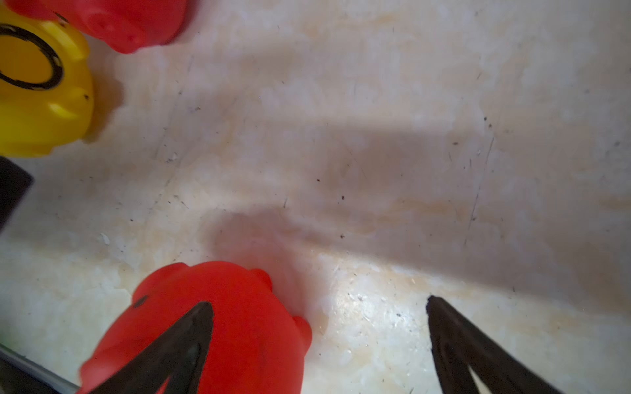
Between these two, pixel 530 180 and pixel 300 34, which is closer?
pixel 530 180

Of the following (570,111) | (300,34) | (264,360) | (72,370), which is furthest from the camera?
(72,370)

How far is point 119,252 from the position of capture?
230 millimetres

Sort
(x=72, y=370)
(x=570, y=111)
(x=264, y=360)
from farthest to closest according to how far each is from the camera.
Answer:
(x=72, y=370) → (x=570, y=111) → (x=264, y=360)

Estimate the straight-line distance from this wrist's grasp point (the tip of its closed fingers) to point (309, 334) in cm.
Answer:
9.2

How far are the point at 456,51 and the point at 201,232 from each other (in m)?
0.246

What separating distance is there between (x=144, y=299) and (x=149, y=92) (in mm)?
202

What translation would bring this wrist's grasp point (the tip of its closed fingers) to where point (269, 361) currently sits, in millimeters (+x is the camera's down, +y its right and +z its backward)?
(32, -26, -21)

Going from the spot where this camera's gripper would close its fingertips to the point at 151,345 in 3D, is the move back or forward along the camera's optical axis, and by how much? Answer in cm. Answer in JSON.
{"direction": "back", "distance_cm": 2.4}

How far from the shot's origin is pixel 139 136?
22.7 centimetres

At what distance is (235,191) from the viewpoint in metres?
0.197

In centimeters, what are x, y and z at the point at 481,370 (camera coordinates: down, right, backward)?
(5.1, 5.1, -6.8)

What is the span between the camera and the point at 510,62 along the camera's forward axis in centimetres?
14.6

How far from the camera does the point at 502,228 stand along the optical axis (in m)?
0.144

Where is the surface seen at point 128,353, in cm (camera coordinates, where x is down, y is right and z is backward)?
(6.1, -7.7, -9.0)

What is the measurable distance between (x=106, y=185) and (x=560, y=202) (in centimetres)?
39.3

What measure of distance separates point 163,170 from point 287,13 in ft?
0.585

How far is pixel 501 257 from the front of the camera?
144 millimetres

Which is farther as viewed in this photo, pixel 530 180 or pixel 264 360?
pixel 530 180

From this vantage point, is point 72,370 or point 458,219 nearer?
point 458,219

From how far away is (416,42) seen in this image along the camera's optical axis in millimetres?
162

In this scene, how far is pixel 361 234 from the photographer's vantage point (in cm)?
16.7

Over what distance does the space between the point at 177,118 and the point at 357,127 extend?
17.5 cm

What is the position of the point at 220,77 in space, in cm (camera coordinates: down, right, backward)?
(-10.0, -9.0, -20.4)

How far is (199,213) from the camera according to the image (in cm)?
20.5

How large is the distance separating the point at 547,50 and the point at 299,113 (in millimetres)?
169

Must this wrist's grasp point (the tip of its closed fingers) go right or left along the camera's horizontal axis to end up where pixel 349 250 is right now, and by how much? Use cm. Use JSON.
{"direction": "right", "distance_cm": 2.4}
